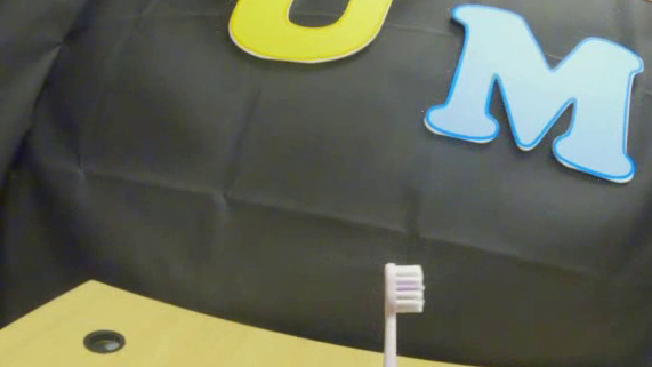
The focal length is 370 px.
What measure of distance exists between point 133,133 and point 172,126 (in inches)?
3.87

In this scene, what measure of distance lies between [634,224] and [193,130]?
2.892ft

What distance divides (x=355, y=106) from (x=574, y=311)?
605mm

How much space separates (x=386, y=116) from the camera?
0.623m

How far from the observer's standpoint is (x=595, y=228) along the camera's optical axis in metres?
0.548

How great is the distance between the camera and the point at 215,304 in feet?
2.079

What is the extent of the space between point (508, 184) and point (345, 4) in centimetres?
51.5

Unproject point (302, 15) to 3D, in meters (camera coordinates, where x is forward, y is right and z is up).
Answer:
(0.679, -0.063, 0.395)

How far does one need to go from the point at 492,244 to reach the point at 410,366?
277 millimetres

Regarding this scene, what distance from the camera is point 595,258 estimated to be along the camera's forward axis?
0.544 metres

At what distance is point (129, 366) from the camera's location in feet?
1.161

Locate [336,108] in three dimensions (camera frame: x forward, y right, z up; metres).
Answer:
(0.633, 0.014, 0.151)

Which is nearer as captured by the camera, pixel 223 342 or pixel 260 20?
pixel 223 342

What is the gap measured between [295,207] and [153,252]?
0.304 metres

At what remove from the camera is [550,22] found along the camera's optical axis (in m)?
0.606

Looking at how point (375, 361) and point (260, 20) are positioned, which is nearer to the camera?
point (375, 361)

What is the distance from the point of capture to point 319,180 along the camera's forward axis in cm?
62.4

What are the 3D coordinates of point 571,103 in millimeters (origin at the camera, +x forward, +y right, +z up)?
(594, 465, 210)

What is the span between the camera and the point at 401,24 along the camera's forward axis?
640 mm

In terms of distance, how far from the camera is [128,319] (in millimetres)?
472

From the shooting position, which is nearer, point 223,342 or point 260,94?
point 223,342
